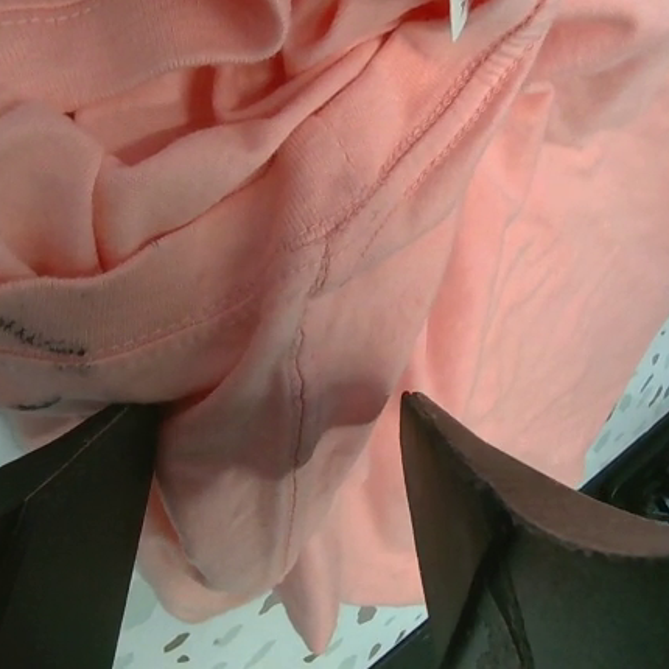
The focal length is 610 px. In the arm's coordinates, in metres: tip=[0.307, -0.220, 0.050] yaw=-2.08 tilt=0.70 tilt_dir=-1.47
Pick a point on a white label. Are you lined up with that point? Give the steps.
White label: pixel (453, 7)
Going straight down, the gripper lands at: (276, 400)
Error right in the image ≈ 0.034 m
Error up in the image ≈ 0.087 m
Image right, in the arm's axes = (cos(yaw), sin(yaw)) = (cos(-2.08), sin(-2.08)) = (-0.487, -0.873)
Image up, in the arm's axes = (-sin(yaw), cos(yaw)) = (0.873, -0.487)
Move = error right · image right + error up · image up = 0.034 · (-0.487, -0.873) + 0.087 · (0.873, -0.487) = (0.059, -0.072) m
New position = tip + move = (0.307, -0.220) + (0.059, -0.072) = (0.366, -0.292) m
Length of the move = √(0.059² + (-0.072)²) = 0.093 m
Lined up (within 0.02 m)? 0.093 ≥ 0.02, so no
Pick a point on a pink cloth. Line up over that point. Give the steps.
Pink cloth: pixel (198, 167)
Going straight down, the gripper lands at: (276, 400)
Error right in the image ≈ -0.012 m
Error up in the image ≈ 0.059 m
Image right, in the arm's axes = (cos(yaw), sin(yaw)) = (cos(-2.08), sin(-2.08)) = (-0.487, -0.873)
Image up, in the arm's axes = (-sin(yaw), cos(yaw)) = (0.873, -0.487)
Move = error right · image right + error up · image up = -0.012 · (-0.487, -0.873) + 0.059 · (0.873, -0.487) = (0.057, -0.018) m
New position = tip + move = (0.307, -0.220) + (0.057, -0.018) = (0.364, -0.238) m
Length of the move = √(0.057² + (-0.018)²) = 0.060 m
Lined up before the move (within 0.02 m)? 0.060 ≥ 0.02, so no
